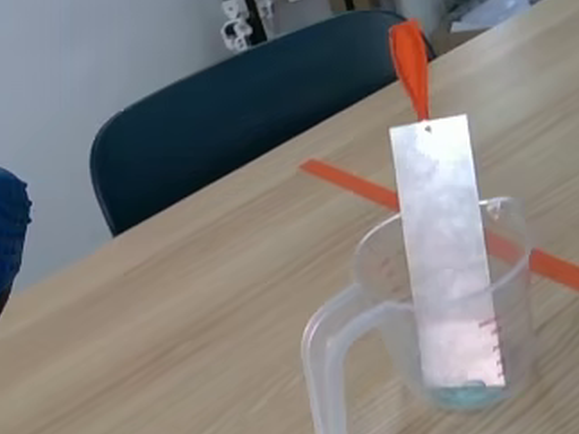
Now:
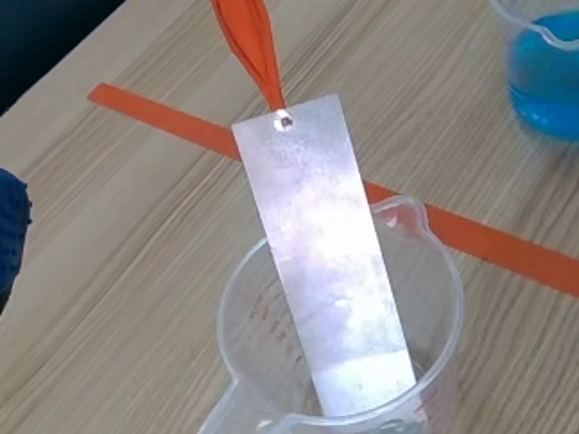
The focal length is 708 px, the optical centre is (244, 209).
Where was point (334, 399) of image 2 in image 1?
[431, 351]
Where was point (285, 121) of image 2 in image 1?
[427, 129]
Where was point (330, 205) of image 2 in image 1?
[451, 194]
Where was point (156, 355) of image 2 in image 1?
[305, 326]
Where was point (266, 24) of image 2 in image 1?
[424, 64]
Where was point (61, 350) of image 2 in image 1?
[235, 315]
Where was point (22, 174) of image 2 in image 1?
[236, 209]
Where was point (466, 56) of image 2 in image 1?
out of view
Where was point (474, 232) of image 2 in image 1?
out of view
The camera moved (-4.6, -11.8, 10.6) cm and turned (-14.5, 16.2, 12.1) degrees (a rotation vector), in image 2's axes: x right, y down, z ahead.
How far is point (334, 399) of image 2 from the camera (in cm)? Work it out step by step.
In image 1: (431, 351)
Lens distortion: small
Corrected for the turn = (431, 351) rotated by (14.5, -16.2, -12.1) degrees = (232, 149)
Shift in y = 149 - 399 = -250 px
Pixels from centre = 149 - 209 = -60 px
Depth = (focal length * move down - pixels from centre * move ahead) / shift = (708 * (-11.8) - (-60) * 10.6) / (-250) = (-8354.4 - (-636)) / (-250) = -7718.4 / (-250) = 30.9 cm
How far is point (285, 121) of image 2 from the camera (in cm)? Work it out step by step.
In image 1: (427, 129)
Lens distortion: small
Corrected for the turn = (427, 129) rotated by (14.5, -16.2, -12.1) degrees = (188, -74)
Shift in y = -74 - 121 = -195 px
Pixels from centre = -74 - 209 = -283 px
Depth = (focal length * move down - pixels from centre * move ahead) / shift = (708 * (-11.8) - (-283) * 10.6) / (-195) = (-8354.4 - (-2999.8)) / (-195) = -5354.6 / (-195) = 27.5 cm
